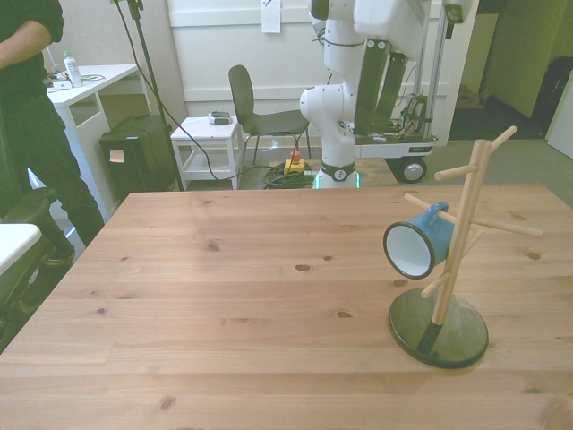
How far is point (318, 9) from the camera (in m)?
0.791
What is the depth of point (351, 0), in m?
0.772
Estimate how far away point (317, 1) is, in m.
0.778
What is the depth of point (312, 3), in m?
0.788
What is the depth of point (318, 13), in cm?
80.3
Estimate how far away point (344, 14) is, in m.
0.802
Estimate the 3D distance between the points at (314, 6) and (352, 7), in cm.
8.4
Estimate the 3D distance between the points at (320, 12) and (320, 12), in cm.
0.2
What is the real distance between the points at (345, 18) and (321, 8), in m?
0.064
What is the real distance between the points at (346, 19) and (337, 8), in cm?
4.3
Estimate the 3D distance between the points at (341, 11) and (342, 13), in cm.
0.8
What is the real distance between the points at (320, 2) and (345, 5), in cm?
5.4
